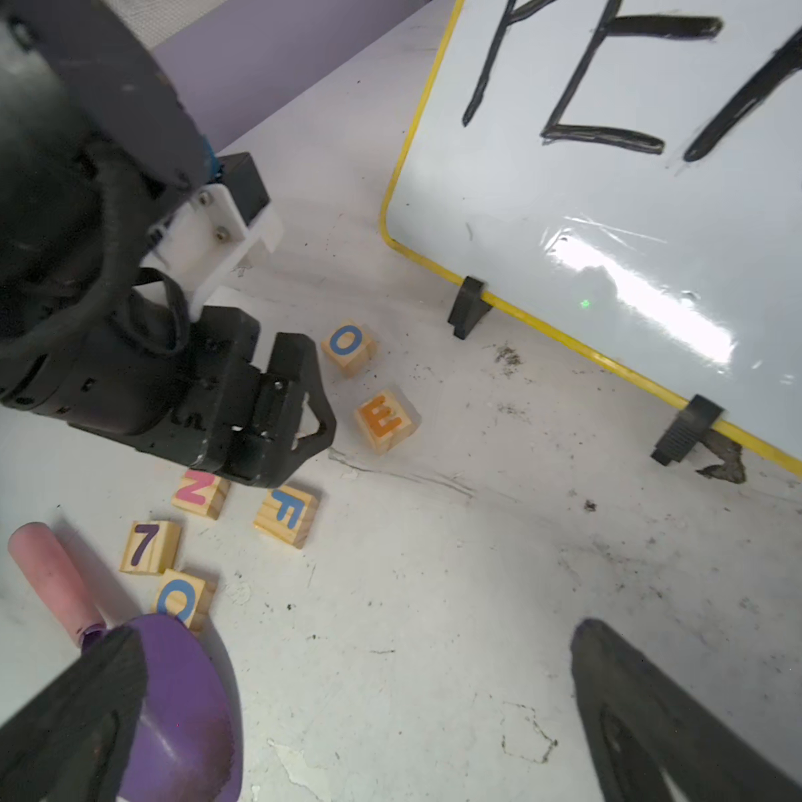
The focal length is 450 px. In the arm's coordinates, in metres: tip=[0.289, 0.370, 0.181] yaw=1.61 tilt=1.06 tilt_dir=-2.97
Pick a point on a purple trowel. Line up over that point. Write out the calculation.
Purple trowel: pixel (175, 714)
Where the gripper would land: (429, 684)
Error right in the picture: about -0.130 m
Error up in the picture: about -0.012 m
Picture right, in the arm's axes = (cos(yaw), sin(yaw)) = (cos(1.61), sin(1.61)) = (-0.039, 0.999)
Picture up, in the arm's axes = (-sin(yaw), cos(yaw)) = (-0.999, -0.039)
Move = error right * picture right + error up * picture up = -0.130 * (-0.039, 0.999) + (-0.012) * (-0.999, -0.039) = (0.017, -0.129) m
Goal = tip + move = (0.289, 0.370) + (0.017, -0.129) = (0.306, 0.241) m
Distance to move = sqrt(0.017^2 + (-0.129)^2) = 0.130 m
Already lined up (within 0.02 m)? 0.130 >= 0.02, so no
